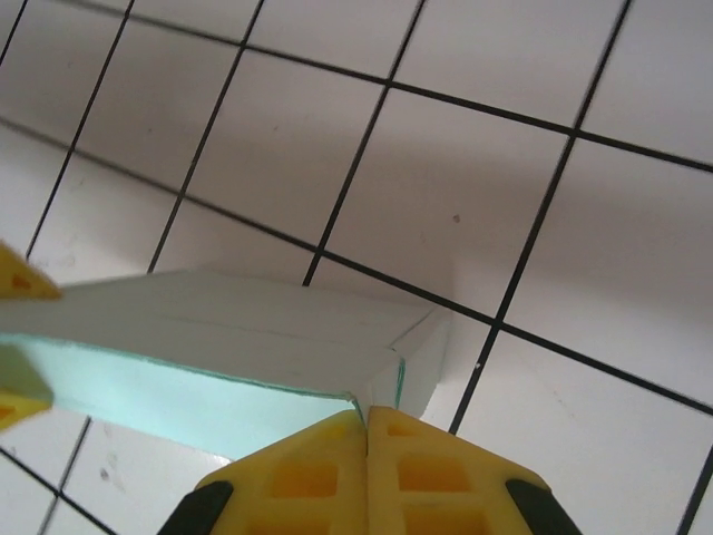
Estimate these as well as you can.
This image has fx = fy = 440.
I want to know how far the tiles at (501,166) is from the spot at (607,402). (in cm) It's about 12.1 centimetres.
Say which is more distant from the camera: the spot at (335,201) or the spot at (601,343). It's the spot at (335,201).
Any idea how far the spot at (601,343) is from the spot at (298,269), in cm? About 15.4 centimetres, straight-line.
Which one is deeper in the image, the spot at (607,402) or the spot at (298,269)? The spot at (298,269) sits farther back.
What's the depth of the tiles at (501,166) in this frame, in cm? I'd say 22.0 centimetres.
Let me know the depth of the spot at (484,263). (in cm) The camera is 21.7 centimetres from the spot at (484,263).
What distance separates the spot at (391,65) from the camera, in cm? About 24.3 centimetres from the camera.
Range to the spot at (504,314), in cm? I'd estimate 21.2 centimetres.
